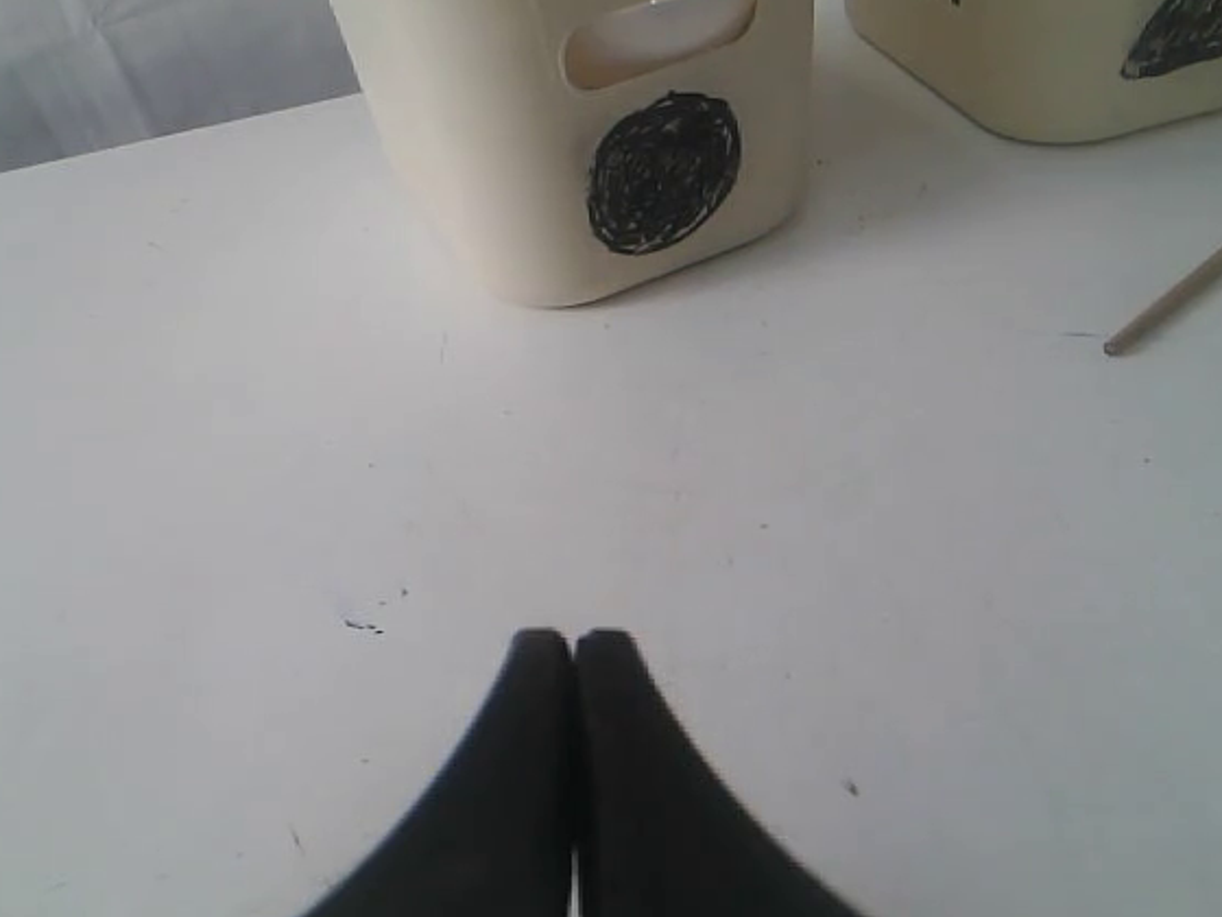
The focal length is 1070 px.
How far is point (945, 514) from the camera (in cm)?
33.9
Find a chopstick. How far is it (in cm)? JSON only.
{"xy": [1203, 278], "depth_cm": 40.9}
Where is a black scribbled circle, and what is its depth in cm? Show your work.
Location: (664, 169)
Opposite edges: (589, 213), (737, 134)
Size in the image = sqrt((737 - 589)^2 + (213 - 134)^2) = 168 px
True size: about 6.8 cm
Distance = focal length * true size / size in the image = 1070 * 6.8 / 168 = 43.3 cm
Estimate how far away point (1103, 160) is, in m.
0.486
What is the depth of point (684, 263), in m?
0.469
